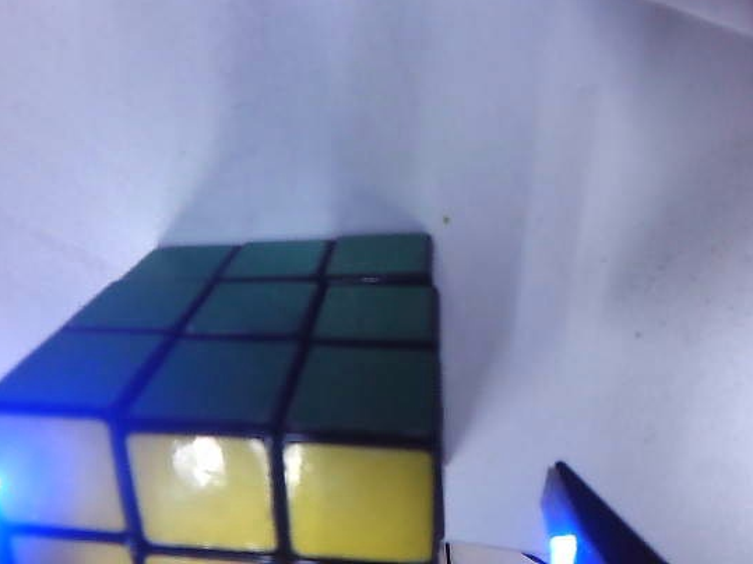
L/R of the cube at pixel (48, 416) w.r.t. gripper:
Left.
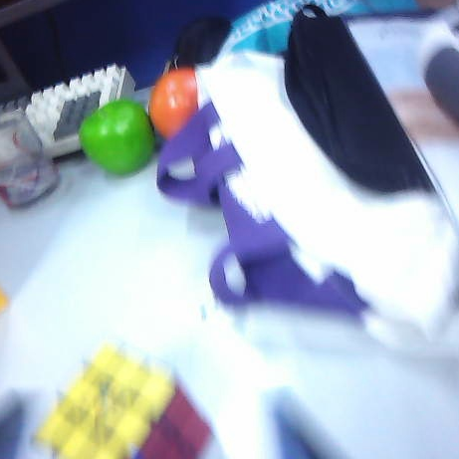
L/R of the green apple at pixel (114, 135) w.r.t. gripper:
Left.
